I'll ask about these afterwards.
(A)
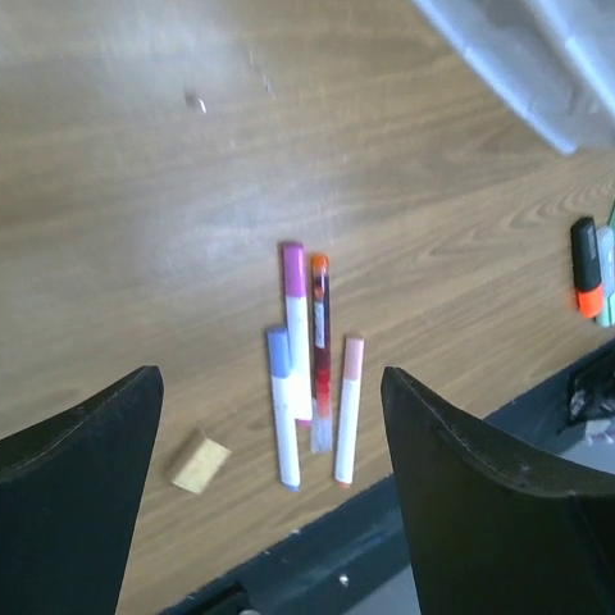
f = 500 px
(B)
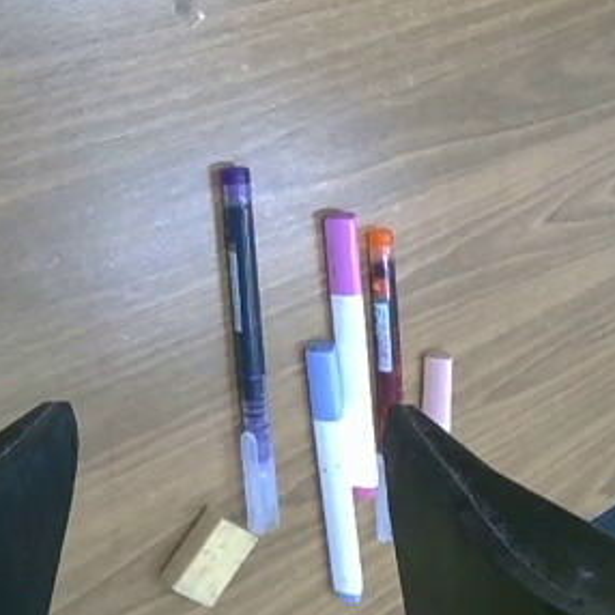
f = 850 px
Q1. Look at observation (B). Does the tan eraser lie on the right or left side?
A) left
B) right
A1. A) left

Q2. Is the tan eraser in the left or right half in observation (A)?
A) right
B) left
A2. B) left

